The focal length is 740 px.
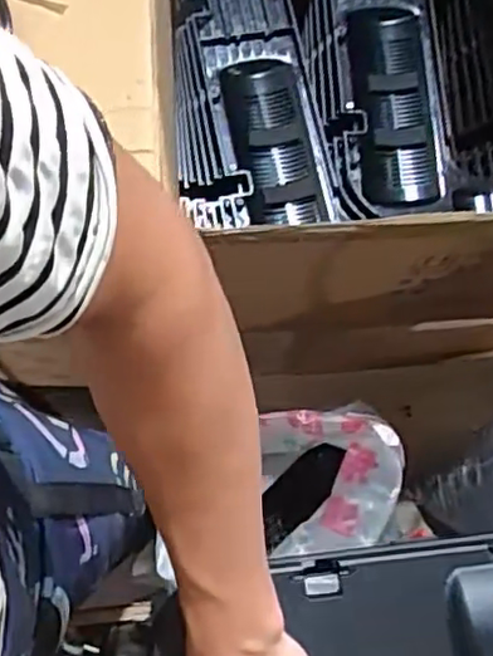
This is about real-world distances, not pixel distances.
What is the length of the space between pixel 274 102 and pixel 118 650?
0.63 m

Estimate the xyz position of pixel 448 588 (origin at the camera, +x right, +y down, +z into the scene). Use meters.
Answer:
(0.132, 0.173, 0.495)

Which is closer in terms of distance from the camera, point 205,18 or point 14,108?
point 14,108

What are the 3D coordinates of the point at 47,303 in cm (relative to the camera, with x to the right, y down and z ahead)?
(-7.2, -0.9, 26.2)

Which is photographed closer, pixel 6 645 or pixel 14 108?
pixel 14 108

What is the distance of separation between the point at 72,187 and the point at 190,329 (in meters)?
0.10

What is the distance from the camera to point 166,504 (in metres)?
0.37

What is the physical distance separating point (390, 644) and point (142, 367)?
283 millimetres

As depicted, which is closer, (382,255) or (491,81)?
(382,255)

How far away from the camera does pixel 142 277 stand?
30.6 centimetres

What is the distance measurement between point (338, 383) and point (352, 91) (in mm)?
352

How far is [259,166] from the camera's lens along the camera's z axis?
859 mm

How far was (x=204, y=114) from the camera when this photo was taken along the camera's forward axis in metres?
0.88

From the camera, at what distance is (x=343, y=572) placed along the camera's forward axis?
50.1 cm

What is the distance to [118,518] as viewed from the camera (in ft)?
2.08

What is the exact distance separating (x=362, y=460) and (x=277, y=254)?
0.21 metres

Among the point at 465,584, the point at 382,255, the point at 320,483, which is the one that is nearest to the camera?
the point at 465,584

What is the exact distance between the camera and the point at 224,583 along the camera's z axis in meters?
0.40

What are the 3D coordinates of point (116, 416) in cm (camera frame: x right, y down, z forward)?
(-6.2, 4.2, 34.3)

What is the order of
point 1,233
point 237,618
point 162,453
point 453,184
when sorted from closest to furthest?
point 1,233, point 162,453, point 237,618, point 453,184

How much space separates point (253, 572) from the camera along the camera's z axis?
411mm

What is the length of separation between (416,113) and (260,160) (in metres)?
0.19

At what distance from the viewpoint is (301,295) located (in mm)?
746
